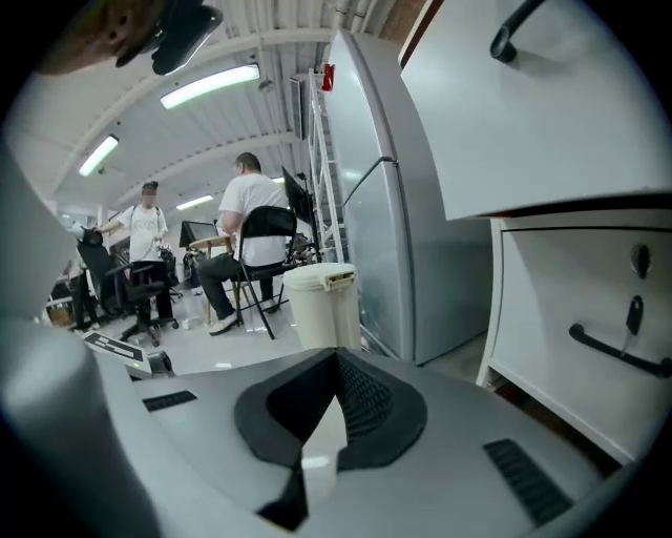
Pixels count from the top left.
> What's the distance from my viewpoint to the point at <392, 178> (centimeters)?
36.9 centimeters
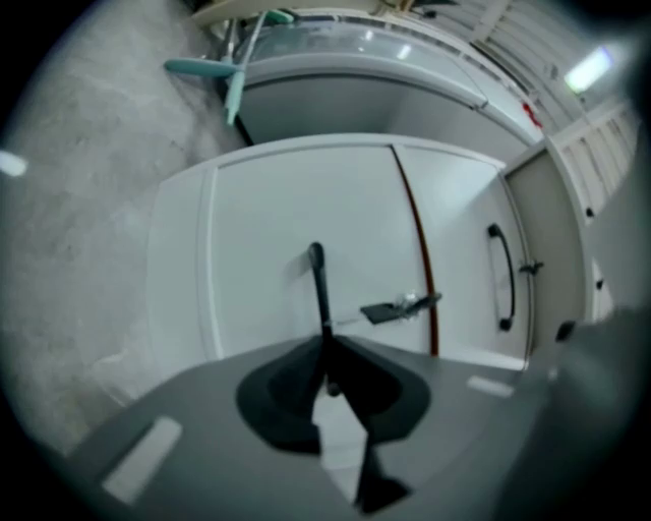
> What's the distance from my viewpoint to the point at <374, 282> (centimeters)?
10.8 centimeters
